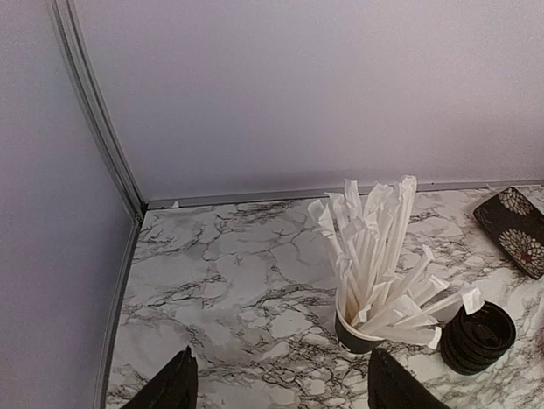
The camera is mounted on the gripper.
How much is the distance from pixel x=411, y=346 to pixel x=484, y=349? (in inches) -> 4.4 in
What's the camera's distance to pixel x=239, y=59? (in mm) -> 406 mm
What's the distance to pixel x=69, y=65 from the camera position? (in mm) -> 360 mm
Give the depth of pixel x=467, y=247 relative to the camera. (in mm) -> 455 mm
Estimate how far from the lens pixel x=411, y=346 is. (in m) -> 0.349 m
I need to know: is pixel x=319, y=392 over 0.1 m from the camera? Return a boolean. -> True
